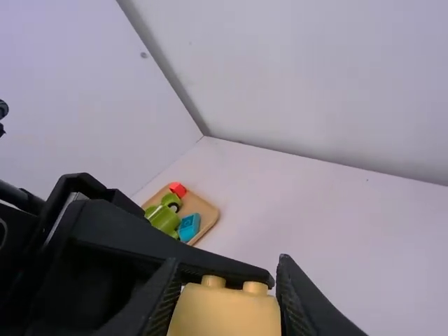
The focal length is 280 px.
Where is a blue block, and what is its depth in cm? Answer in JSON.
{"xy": [189, 227], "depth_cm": 52.1}
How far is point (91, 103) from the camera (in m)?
0.71
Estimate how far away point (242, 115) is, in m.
0.68
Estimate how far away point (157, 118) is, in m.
0.82
